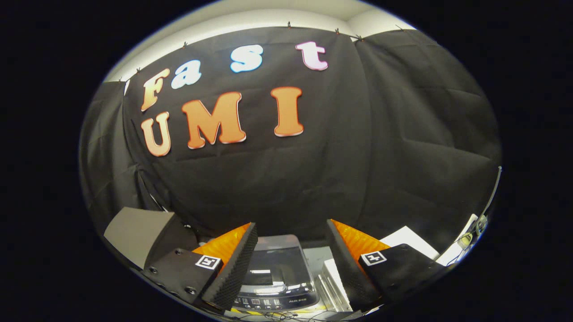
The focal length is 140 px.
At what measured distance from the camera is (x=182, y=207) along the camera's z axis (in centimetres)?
90.1

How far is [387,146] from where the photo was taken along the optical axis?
0.85 meters

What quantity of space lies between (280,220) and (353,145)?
82.7 centimetres

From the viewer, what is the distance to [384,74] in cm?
66.6

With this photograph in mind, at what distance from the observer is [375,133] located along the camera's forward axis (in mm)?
893

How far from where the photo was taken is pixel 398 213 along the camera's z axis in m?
0.89

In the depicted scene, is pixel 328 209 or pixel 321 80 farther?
pixel 328 209

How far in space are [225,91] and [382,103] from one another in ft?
3.42

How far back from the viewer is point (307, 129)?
852 mm

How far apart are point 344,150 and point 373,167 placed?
289 mm

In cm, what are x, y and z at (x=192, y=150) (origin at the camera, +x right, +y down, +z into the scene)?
(-62.0, -9.7, 75.1)

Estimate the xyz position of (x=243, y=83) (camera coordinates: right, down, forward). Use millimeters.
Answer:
(-275, -540, 677)

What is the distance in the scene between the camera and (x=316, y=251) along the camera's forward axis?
3.505 ft

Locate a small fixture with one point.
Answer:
(470, 237)

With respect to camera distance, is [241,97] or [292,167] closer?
[241,97]

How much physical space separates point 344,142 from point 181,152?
3.583ft

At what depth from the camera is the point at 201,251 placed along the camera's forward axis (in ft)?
0.24

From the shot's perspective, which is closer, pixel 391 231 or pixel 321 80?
pixel 321 80
